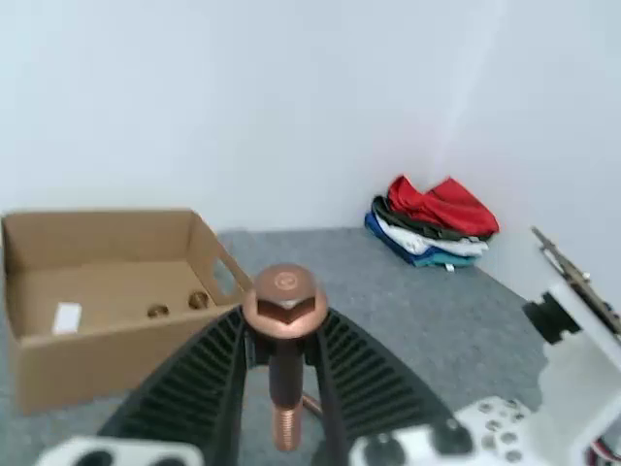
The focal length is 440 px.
1. Quick one: the surface at [180, 47] nearer the lens than the copper hex bolt at [281, 320]? True or false?
false
2. Quick one: the surface at [254, 343] nearer the lens than the surface at [441, 246]? True or false?
true
3. Quick one: the surface at [286, 145] nearer the lens than the surface at [136, 353]? True or false?
false
4. Quick one: the surface at [55, 251] nearer the lens than the surface at [235, 90]? True or false?
true
5. Distance between the copper hex bolt at [281, 320] and the surface at [254, 343] please
Reply in plain English.
approx 1.1 centimetres
6. What distance is there between the surface at [441, 246] and the surface at [286, 145]? Reply in plain English.
Looks like 30.0 centimetres.
